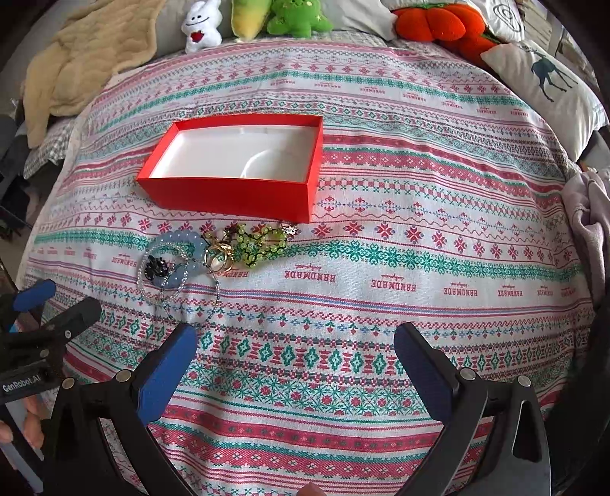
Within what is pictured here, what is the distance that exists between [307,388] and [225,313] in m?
0.094

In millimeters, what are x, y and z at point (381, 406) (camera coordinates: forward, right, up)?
(145, 63, -113)

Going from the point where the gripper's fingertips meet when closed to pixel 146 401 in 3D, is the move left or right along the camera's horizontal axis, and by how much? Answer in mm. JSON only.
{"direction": "left", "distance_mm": 52}

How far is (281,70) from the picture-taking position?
0.984 feet

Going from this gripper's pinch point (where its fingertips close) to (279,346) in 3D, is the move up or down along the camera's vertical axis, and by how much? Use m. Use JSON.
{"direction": "down", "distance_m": 0.033}

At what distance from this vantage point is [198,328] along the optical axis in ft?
0.598

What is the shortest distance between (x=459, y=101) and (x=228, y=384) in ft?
1.647

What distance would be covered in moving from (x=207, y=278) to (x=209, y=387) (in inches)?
3.74

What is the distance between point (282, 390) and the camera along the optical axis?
15.0 centimetres

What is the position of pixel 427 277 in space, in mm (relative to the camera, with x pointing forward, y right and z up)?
(185, 115, -18)

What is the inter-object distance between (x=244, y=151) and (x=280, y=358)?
19.4cm

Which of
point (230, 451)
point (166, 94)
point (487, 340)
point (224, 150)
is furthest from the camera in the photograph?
point (166, 94)

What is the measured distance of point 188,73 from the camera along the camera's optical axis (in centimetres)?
32.7

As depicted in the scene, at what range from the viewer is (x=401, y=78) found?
0.925 feet

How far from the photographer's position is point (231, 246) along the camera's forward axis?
0.211 metres

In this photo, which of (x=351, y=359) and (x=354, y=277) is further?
(x=354, y=277)

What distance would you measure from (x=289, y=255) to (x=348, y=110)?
234 millimetres

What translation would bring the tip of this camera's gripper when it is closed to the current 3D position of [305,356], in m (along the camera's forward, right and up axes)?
(0.037, 0.004, -0.038)

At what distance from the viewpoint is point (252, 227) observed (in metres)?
0.221

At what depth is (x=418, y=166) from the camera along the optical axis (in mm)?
229

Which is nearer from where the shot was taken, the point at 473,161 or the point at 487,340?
the point at 487,340

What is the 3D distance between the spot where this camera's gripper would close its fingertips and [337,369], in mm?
63

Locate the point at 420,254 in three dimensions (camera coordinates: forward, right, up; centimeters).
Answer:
(19.1, 11.0, 0.3)

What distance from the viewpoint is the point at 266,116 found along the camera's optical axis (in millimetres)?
209

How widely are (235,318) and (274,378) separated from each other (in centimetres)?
6.3

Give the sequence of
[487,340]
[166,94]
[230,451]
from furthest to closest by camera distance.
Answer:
[166,94], [487,340], [230,451]
